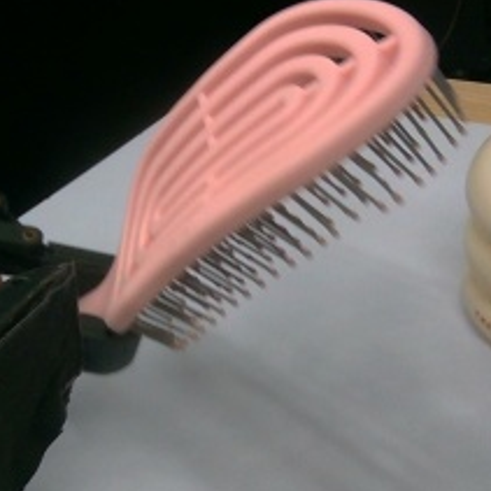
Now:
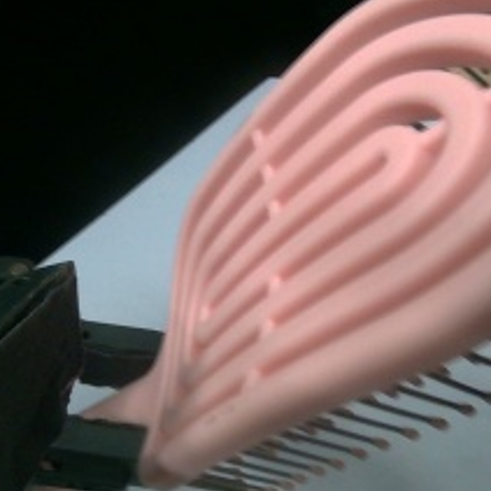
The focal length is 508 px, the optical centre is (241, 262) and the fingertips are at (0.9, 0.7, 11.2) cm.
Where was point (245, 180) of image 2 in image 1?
[192, 126]
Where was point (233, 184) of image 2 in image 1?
[183, 129]
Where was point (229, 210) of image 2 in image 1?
[179, 147]
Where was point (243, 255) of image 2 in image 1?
[188, 174]
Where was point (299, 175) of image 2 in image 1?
[229, 119]
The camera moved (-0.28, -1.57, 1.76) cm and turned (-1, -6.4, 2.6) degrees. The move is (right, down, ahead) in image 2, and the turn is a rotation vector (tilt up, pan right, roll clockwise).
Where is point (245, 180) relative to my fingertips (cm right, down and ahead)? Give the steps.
Same point in image 1: (192, 126)
Lens distortion: small
With the camera's turn undone = (192, 126) rotated by (1, 6.4, -2.6) degrees = (242, 118)
Shift in y = 118 - 180 = -62 px
Pixels from centre = 118 - 262 = -144 px
Depth = (focal length × move down - pixels from centre × move ahead) / shift = (508 × (-1.57) - (-144) × 1.76) / (-62) = (-797.56 - (-253.44)) / (-62) = -544.12 / (-62) = 8.8 cm
Right of the camera = (x - centre x) × depth / focal length = (245 - 241) × 8.8 / 508 = 0.1 cm
Down from the camera = (y - centre y) × depth / focal length = (180 - 262) × 8.8 / 508 = -1.4 cm
From the fingertips = (right, down, depth) - fingertips = (0.1, -1.4, 8.8) - (0.9, 0.7, 11.2) = (-0.8, -2.1, -2.4) cm
Between the fingers? no
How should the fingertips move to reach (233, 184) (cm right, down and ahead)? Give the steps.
Same point in image 1: (183, 129)
Lens distortion: small
With the camera's turn undone = (183, 129) rotated by (1, 6.4, -2.6) degrees = (234, 122)
Shift in y = 122 - 184 = -62 px
Pixels from centre = 122 - 262 = -140 px
Depth = (focal length × move down - pixels from centre × move ahead) / shift = (508 × (-1.57) - (-140) × 1.76) / (-62) = (-797.56 - (-246.4)) / (-62) = -551.16 / (-62) = 8.9 cm
Right of the camera = (x - centre x) × depth / focal length = (233 - 241) × 8.9 / 508 = -0.1 cm
Down from the camera = (y - centre y) × depth / focal length = (184 - 262) × 8.9 / 508 = -1.4 cm
From the fingertips = (right, down, depth) - fingertips = (-0.1, -1.4, 8.9) - (0.9, 0.7, 11.2) = (-1.0, -2.1, -2.3) cm
Between the fingers? no
